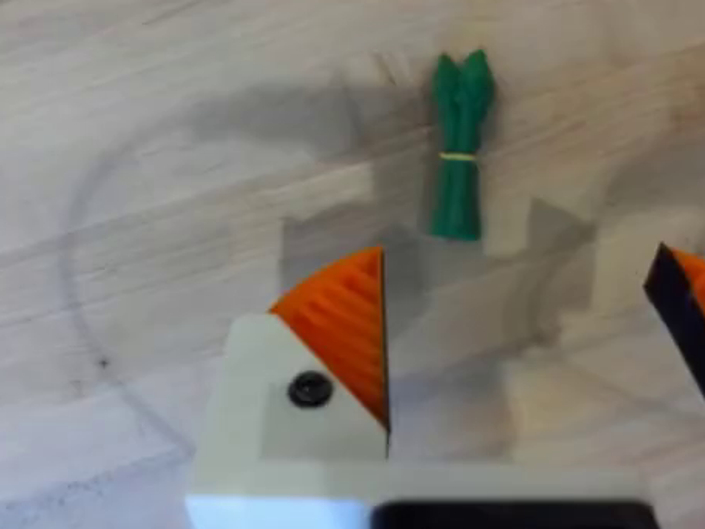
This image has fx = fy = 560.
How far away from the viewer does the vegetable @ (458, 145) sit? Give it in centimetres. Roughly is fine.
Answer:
Somewhere near 32 centimetres.
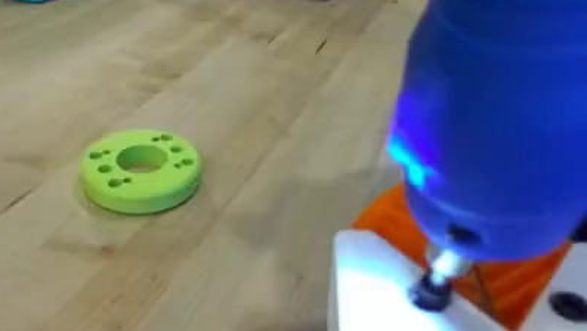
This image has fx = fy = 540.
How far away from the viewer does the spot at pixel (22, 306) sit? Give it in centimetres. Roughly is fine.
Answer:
Somewhere near 34 centimetres.
